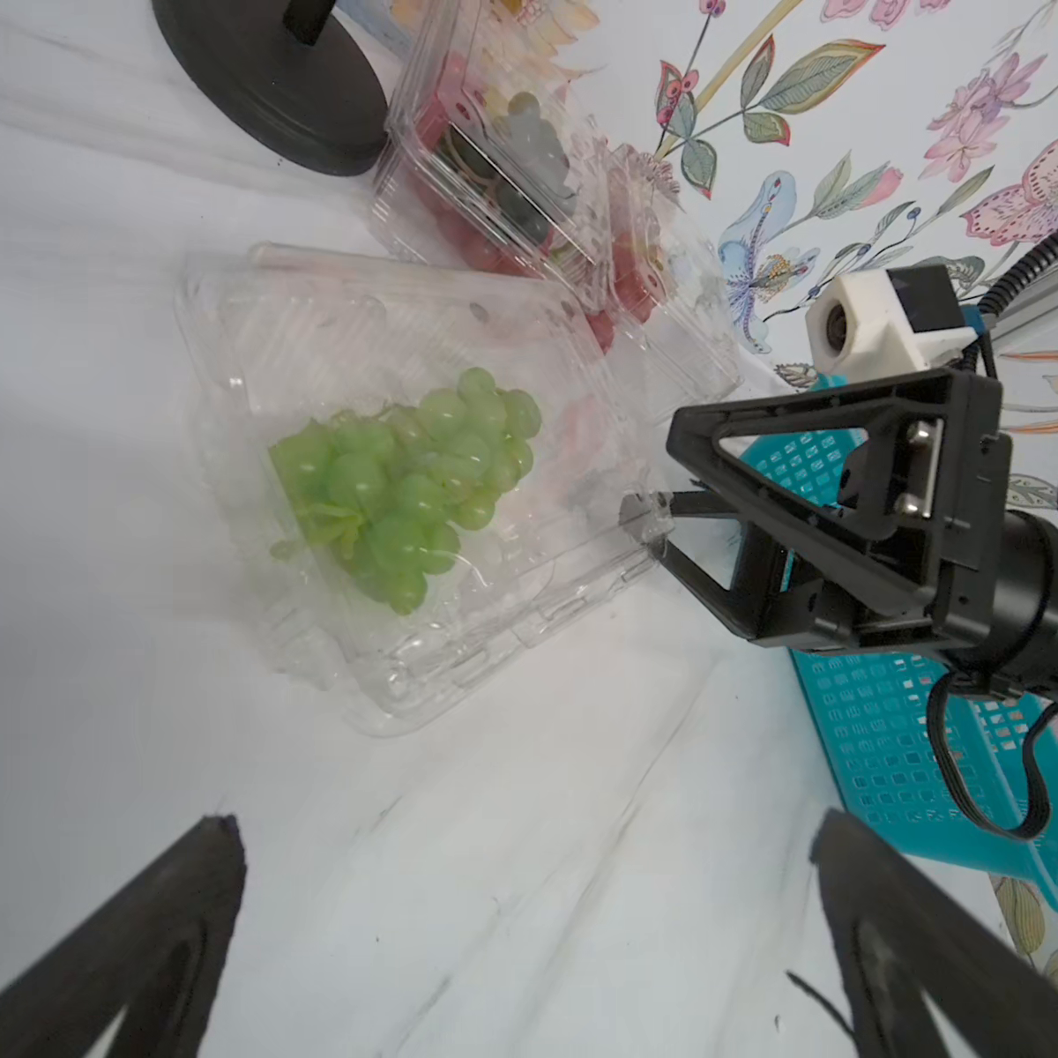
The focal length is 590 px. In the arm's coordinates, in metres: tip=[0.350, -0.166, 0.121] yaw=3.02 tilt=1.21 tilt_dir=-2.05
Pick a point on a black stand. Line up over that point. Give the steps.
Black stand: pixel (278, 63)
Spot straight below the gripper: (257, 888)
Gap right in the image ≈ -0.079 m (measured in the arm's xy plane; from this camera angle, the point appears right of the landing spot)
Gap up in the image ≈ 0.298 m
Image right, in the arm's axes = (cos(yaw), sin(yaw)) = (cos(3.02), sin(3.02)) = (-0.993, 0.121)
Image up, in the arm's axes = (-sin(yaw), cos(yaw)) = (-0.121, -0.993)
Move = gap right · image right + gap up · image up = -0.079 · (-0.993, 0.121) + 0.298 · (-0.121, -0.993) = (0.042, -0.305) m
New position = tip + move = (0.350, -0.166) + (0.042, -0.305) = (0.392, -0.471) m
Distance to move = √(0.042² + (-0.305)²) = 0.308 m
Lined up before the move (within 0.02 m)? 0.308 ≥ 0.02, so no
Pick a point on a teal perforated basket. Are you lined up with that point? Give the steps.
Teal perforated basket: pixel (866, 692)
Spot straight below the gripper: (257, 888)
Gap right in the image ≈ 0.360 m
Gap up in the image ≈ 0.121 m
Image right, in the arm's axes = (cos(yaw), sin(yaw)) = (cos(3.02), sin(3.02)) = (-0.993, 0.121)
Image up, in the arm's axes = (-sin(yaw), cos(yaw)) = (-0.121, -0.993)
Move = gap right · image right + gap up · image up = 0.360 · (-0.993, 0.121) + 0.121 · (-0.121, -0.993) = (-0.372, -0.077) m
New position = tip + move = (0.350, -0.166) + (-0.372, -0.077) = (-0.022, -0.243) m
Distance to move = √((-0.372)² + (-0.077)²) = 0.380 m
Lined up (within 0.02 m)? 0.380 ≥ 0.02, so no
